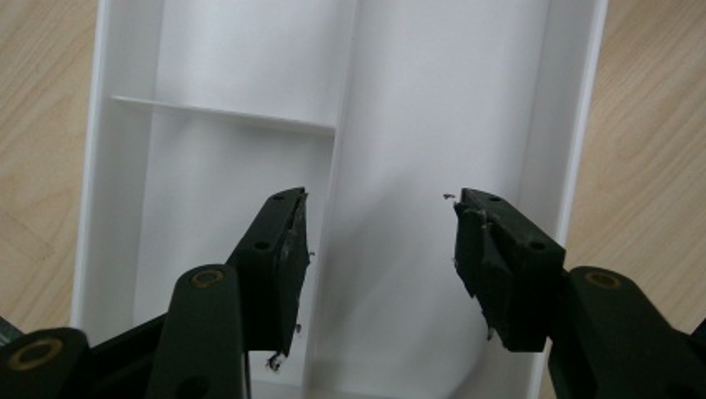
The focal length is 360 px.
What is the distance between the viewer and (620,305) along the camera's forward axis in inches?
2.47

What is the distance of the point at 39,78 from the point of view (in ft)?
0.47

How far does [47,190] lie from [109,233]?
0.04 m

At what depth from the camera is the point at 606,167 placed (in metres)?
0.15

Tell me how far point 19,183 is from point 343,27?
146 mm

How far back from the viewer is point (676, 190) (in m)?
0.15

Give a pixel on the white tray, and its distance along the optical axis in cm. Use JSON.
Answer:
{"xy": [465, 125], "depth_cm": 14.8}

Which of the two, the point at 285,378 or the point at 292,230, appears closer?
the point at 292,230

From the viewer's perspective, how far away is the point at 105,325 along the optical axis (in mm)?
138

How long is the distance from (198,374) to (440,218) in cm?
11.8

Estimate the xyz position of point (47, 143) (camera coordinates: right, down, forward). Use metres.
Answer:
(-0.124, -0.023, 0.145)

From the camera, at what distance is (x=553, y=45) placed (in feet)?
0.45

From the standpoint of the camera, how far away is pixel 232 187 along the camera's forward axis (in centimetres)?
14.8

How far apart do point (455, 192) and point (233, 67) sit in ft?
0.34

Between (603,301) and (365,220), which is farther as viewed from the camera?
(365,220)

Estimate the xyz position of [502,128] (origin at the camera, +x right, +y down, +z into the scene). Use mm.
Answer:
(61, -29, 148)

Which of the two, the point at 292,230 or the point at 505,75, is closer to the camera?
the point at 292,230

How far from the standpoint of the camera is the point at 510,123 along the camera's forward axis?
14.8cm
